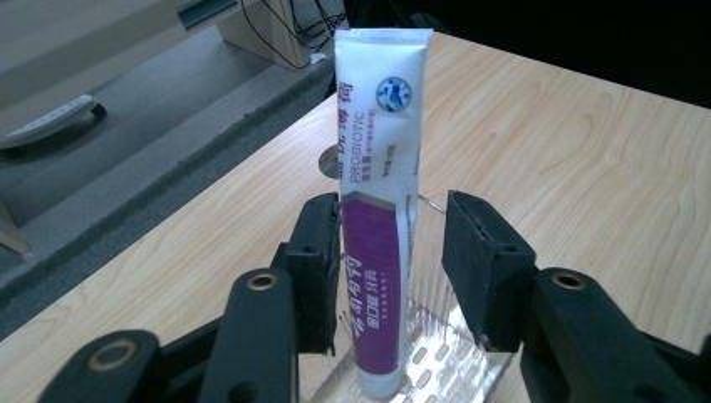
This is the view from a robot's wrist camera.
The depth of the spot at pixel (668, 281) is 24.3 centimetres.
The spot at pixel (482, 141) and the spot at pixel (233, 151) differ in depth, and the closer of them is the spot at pixel (482, 141).
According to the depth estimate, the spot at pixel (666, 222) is 27.0 centimetres from the camera.
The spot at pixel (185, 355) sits 6.2 centimetres from the camera.
